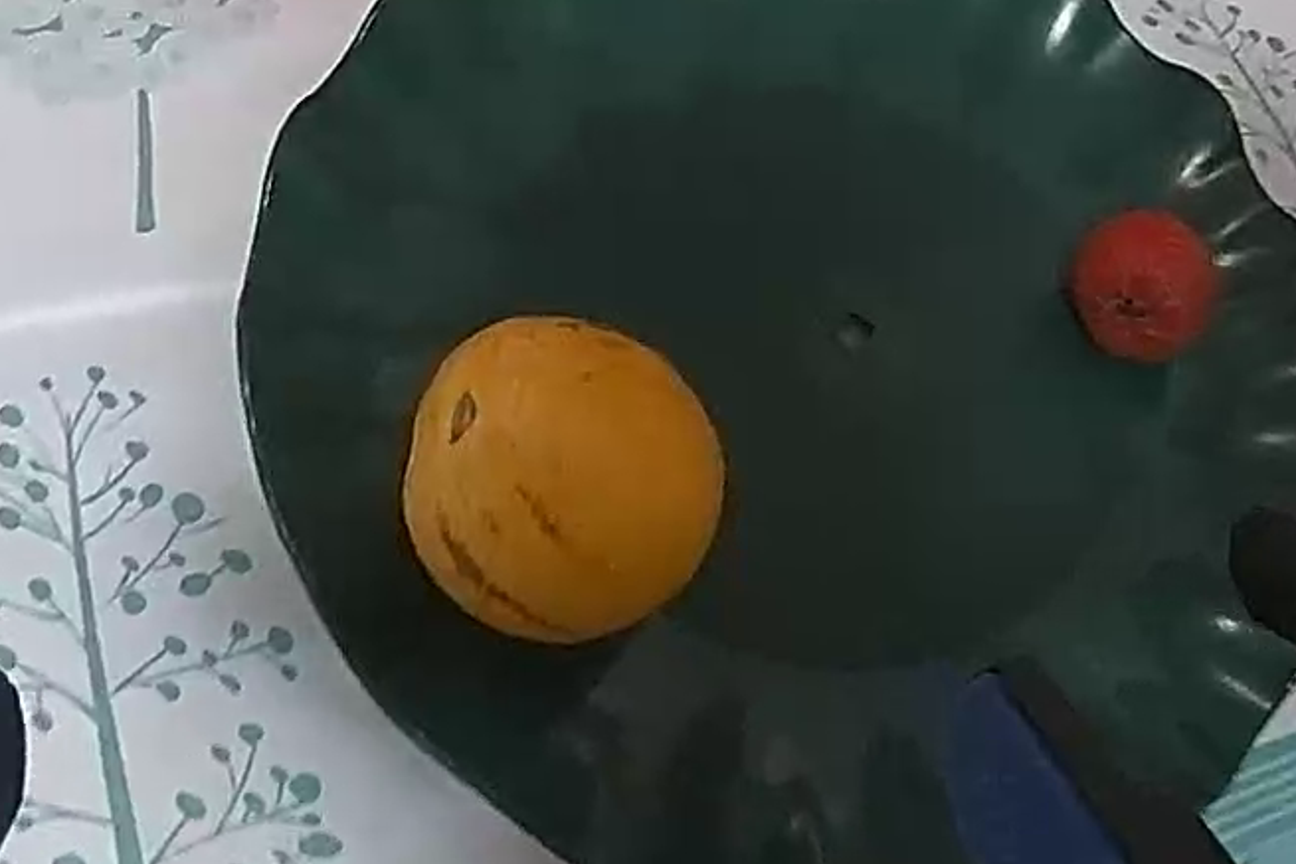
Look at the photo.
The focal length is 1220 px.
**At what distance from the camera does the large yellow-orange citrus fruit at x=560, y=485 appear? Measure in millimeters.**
It's roughly 185 mm from the lens.

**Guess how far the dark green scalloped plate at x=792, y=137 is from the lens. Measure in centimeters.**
It's about 27.1 cm away.

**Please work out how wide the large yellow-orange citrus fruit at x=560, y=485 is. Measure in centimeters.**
5.1 cm wide.

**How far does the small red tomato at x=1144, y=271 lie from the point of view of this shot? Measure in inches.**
The small red tomato at x=1144, y=271 sits about 9.1 in away.

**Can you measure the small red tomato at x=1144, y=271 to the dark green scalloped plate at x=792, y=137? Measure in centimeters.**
Just about 8.6 cm.

